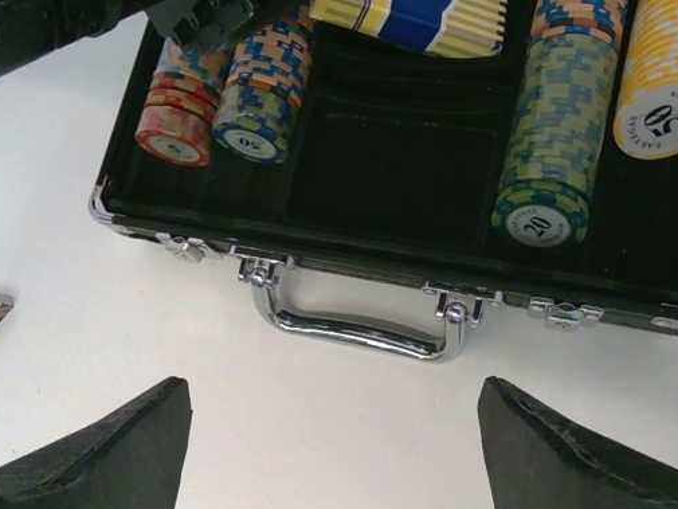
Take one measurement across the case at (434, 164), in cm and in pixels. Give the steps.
True size ≈ 14.9 cm
Opposite edges: (434, 59), (434, 359)
Size in the image = 359 - 59 = 300 px
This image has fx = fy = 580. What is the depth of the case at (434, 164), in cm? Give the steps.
Distance from the camera = focal length × true size / size in the image = 580 × 14.9 / 300 = 28.8 cm
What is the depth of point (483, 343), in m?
0.275
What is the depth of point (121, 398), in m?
0.317
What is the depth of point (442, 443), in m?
0.271
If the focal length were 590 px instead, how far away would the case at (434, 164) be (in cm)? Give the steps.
Distance from the camera = focal length × true size / size in the image = 590 × 14.9 / 300 = 29.3 cm
